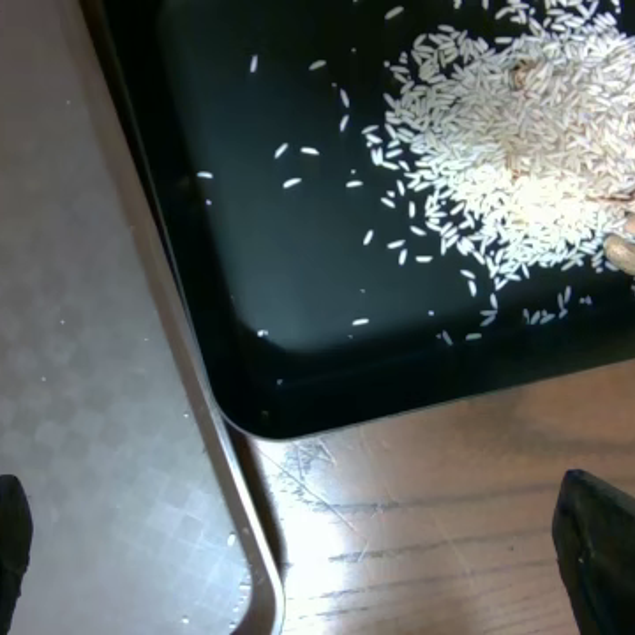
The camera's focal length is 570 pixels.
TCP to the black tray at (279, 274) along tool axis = 153 millimetres
